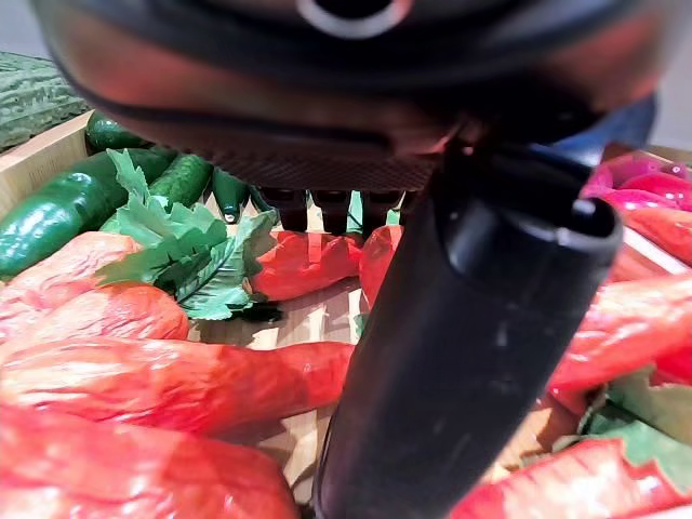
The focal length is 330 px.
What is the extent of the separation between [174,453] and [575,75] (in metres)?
0.099

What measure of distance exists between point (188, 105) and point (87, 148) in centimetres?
26.7

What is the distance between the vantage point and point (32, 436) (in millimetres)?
64

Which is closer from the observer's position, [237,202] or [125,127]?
[125,127]

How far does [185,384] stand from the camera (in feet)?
0.286

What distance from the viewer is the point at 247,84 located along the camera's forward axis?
0.044 metres

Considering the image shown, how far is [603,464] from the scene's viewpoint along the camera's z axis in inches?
3.60

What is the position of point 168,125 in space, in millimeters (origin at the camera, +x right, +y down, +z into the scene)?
(-31, -24, 53)

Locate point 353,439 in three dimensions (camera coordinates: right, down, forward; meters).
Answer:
(-0.002, 0.032, 0.064)

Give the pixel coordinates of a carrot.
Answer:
[308, 260]

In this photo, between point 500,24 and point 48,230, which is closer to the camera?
point 500,24

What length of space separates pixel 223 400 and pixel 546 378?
8.1cm

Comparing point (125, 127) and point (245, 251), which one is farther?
point (245, 251)

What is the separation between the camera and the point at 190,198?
0.230 metres

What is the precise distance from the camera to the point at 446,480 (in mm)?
61

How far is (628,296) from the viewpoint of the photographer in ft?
0.373

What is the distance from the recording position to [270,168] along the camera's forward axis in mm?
72

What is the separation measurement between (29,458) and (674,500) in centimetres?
14.7
